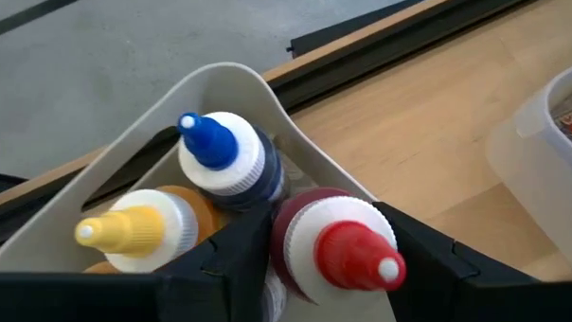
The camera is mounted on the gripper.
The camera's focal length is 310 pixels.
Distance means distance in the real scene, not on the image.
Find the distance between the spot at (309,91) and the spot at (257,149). about 10.1cm
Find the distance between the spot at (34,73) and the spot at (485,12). about 159.2cm
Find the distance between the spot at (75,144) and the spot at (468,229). about 133.6cm
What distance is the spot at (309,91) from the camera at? about 19.4cm
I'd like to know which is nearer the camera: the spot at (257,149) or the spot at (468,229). the spot at (257,149)
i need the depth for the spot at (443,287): about 6.1cm
